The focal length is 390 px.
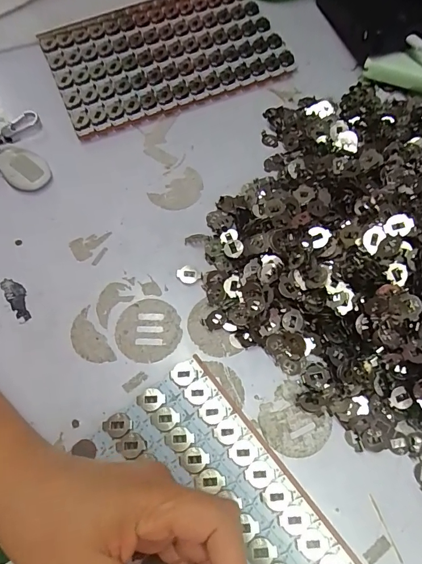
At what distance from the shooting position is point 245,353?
31.5 cm

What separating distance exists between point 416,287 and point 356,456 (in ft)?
0.436

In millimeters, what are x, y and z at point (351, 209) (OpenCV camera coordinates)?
(115, -59, 322)

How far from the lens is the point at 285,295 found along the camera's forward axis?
1.025 ft

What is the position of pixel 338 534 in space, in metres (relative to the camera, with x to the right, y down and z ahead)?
(0.087, 0.171, 0.256)

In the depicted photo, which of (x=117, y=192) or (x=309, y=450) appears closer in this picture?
(x=309, y=450)

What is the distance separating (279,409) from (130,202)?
0.755ft

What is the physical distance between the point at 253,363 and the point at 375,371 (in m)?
0.093

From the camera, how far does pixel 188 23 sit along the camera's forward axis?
1.519 feet

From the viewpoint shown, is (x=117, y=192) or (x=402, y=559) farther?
(x=117, y=192)

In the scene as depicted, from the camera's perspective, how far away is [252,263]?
32.8 cm

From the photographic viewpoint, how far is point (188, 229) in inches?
14.51

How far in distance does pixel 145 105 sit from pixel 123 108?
2.3cm

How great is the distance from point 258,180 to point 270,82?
0.132 m

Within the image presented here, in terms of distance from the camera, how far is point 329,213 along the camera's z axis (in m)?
0.326

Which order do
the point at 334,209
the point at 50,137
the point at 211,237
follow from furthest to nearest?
the point at 50,137
the point at 211,237
the point at 334,209

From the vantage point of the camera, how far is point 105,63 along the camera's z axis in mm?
447

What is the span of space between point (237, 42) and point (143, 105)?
0.134 meters

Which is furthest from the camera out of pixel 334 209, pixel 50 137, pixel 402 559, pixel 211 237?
pixel 50 137

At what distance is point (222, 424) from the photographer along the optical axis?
286mm

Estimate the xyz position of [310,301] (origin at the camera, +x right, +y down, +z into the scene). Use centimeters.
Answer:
(7.8, 1.6, 30.8)

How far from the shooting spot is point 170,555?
0.217 m

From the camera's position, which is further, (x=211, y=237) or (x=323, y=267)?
(x=211, y=237)
